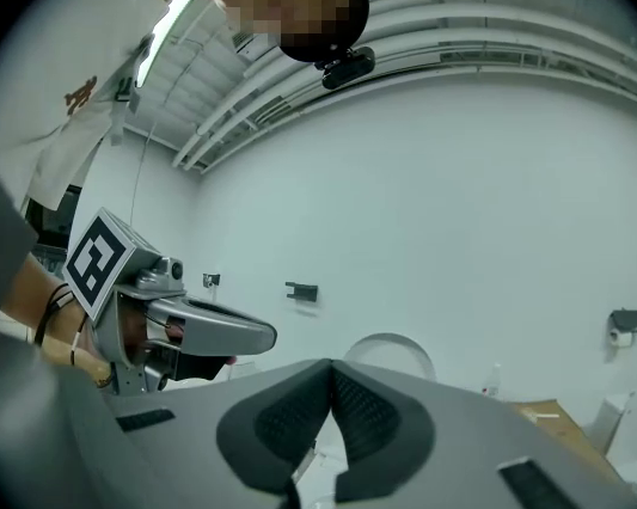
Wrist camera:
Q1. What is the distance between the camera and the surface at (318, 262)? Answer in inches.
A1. 40.0in

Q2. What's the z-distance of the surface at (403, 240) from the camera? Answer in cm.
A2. 77.9cm

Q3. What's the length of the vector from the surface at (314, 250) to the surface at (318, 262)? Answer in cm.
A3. 7.8cm

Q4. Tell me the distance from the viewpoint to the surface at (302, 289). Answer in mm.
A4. 991mm

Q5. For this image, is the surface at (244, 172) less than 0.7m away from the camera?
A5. no

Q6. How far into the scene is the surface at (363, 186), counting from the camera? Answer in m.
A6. 0.951m

